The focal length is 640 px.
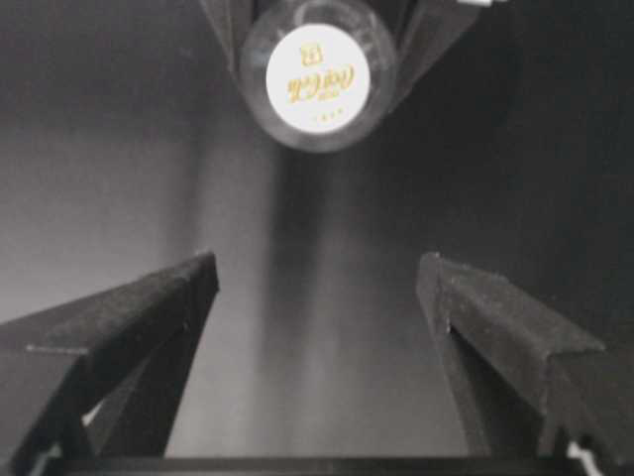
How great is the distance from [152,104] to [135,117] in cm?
1.3

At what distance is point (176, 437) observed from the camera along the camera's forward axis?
44.8cm

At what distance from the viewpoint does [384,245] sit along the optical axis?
0.407 m

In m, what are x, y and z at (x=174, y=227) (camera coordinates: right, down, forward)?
(-0.087, -0.012, 0.406)

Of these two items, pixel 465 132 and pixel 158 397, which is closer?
pixel 158 397

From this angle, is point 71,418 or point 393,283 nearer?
point 71,418

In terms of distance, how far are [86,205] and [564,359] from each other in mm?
365

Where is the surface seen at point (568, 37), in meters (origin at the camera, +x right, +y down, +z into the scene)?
(0.147, -0.121, 0.371)

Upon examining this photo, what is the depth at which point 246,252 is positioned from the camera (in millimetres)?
410

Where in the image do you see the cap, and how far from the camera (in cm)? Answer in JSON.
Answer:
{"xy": [317, 78], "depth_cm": 19.2}

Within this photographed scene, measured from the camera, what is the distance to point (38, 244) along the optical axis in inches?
16.19

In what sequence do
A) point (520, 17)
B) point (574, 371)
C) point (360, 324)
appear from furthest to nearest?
point (360, 324) → point (520, 17) → point (574, 371)

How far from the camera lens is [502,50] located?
1.227 feet

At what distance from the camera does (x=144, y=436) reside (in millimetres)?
118

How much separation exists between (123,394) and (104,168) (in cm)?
29.8

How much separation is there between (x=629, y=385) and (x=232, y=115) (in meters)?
0.334

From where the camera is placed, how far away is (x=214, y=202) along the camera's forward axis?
40.1cm

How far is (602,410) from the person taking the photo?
0.077 metres
